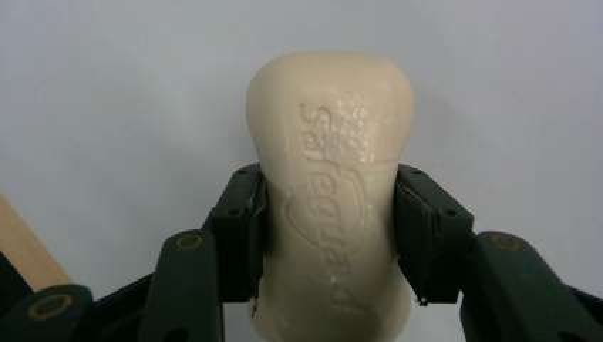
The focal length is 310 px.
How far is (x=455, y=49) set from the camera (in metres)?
0.155

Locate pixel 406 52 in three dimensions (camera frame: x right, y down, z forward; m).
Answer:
(0.053, -0.060, 0.154)

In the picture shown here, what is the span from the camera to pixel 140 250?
5.95 inches

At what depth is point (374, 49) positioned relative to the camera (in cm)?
15.4

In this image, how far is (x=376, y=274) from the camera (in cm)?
8.1

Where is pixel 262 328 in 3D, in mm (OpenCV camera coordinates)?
(-11, 46, 90)

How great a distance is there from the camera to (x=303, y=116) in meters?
0.078

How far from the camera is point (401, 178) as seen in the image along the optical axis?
0.302 feet

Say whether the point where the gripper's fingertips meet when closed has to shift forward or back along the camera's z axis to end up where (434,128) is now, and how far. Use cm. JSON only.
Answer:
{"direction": "forward", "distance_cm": 4.1}

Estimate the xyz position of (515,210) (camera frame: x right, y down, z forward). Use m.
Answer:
(0.108, 0.019, 0.153)

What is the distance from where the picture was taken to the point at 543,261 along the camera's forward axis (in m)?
0.062

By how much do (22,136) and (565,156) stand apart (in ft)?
0.893

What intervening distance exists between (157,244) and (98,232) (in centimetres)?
3.0

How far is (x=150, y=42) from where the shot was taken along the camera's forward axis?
0.154 metres

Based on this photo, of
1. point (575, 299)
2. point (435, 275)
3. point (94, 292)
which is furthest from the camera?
point (94, 292)

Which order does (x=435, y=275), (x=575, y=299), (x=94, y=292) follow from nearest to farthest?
1. (x=575, y=299)
2. (x=435, y=275)
3. (x=94, y=292)

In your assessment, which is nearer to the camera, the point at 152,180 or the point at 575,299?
the point at 575,299

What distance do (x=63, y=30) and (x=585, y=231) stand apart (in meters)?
0.281

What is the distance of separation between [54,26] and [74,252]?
113 mm

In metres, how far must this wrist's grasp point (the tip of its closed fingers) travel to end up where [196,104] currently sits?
0.084

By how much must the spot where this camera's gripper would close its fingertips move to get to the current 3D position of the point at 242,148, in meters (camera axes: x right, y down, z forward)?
(-0.038, -0.020, 0.040)

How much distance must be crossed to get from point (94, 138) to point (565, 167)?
23.6cm

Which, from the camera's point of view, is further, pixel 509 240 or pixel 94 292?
pixel 94 292

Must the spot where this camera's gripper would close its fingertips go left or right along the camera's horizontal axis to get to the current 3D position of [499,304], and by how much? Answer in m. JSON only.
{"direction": "right", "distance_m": 0.026}

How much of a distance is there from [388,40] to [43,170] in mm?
184

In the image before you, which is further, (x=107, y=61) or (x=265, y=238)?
(x=107, y=61)

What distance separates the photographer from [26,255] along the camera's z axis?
15.2 centimetres
